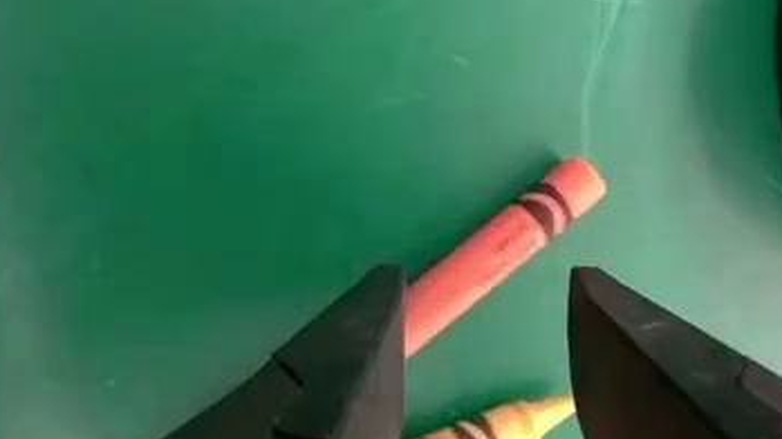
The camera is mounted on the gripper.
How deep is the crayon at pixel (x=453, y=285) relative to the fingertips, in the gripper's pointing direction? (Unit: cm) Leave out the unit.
0.9
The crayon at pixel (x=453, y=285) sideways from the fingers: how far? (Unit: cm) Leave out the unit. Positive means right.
-0.7
